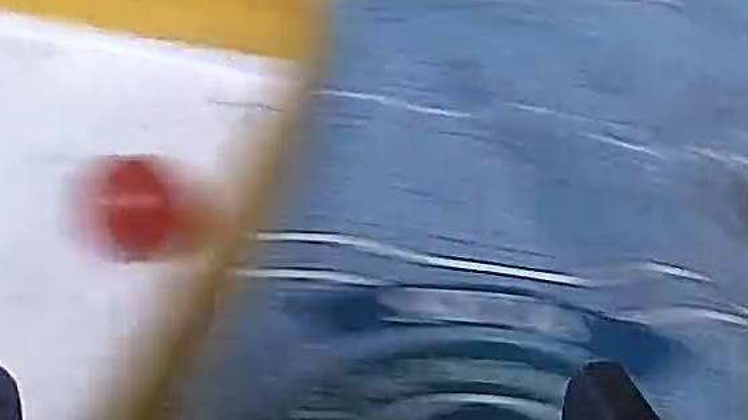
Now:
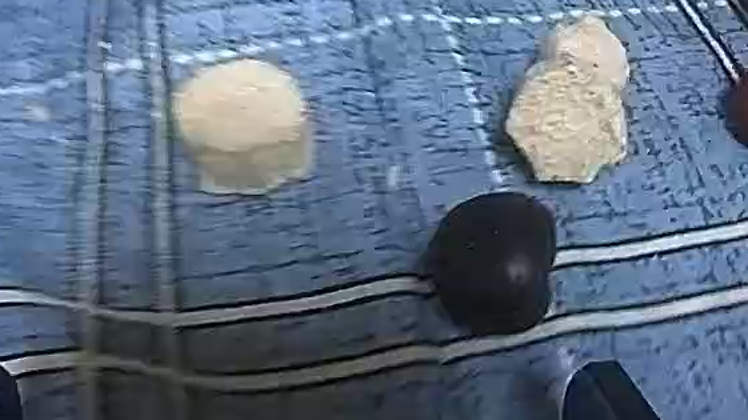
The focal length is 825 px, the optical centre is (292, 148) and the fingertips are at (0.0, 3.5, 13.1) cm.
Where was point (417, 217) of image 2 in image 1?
out of view
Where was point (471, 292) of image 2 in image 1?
out of view
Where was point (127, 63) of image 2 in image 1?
[706, 152]
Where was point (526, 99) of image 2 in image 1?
out of view
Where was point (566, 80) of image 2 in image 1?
out of view
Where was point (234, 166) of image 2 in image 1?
out of view
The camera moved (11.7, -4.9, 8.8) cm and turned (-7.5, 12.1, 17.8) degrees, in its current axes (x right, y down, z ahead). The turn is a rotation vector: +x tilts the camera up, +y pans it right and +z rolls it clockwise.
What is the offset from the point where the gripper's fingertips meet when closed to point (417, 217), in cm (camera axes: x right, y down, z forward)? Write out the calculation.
In image 1: out of view, so can't triangulate
Depth by eye ≈ 16.1 cm
Right of the camera = (x - centre x) · depth / focal length = (417 - 292) · 16.1 / 825 = 2.4 cm
Down from the camera = (y - centre y) · depth / focal length = (217 - 148) · 16.1 / 825 = 1.3 cm
From the fingertips = (right, down, depth) - fingertips = (2.4, 1.3, 16.1) - (0.0, 3.5, 13.1) = (2.4, -2.2, 3.0) cm
If I closed now, would that point be between the fingertips? no
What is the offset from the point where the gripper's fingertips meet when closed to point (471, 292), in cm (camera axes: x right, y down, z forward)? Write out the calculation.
In image 1: out of view, so can't triangulate
Depth by eye ≈ 13.7 cm
Right of the camera ≈ 3.1 cm
Down from the camera ≈ 2.5 cm
From the fingertips = (right, down, depth) - fingertips = (3.1, 2.5, 13.7) - (0.0, 3.5, 13.1) = (3.1, -1.0, 0.6) cm
If I closed now, would that point be between the fingertips? maybe
